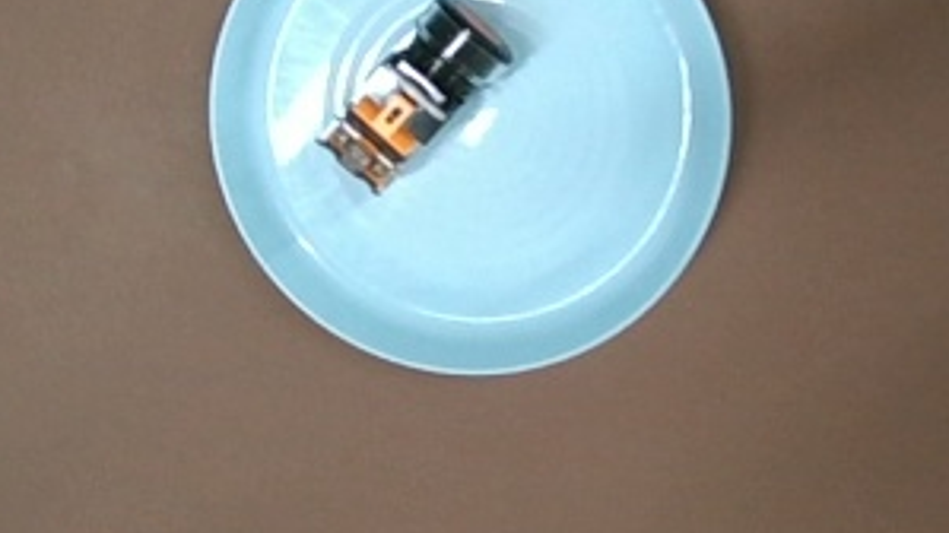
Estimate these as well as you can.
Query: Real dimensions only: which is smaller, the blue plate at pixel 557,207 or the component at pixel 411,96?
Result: component
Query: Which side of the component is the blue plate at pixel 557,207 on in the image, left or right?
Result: right
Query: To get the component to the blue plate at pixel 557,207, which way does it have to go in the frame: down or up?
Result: down
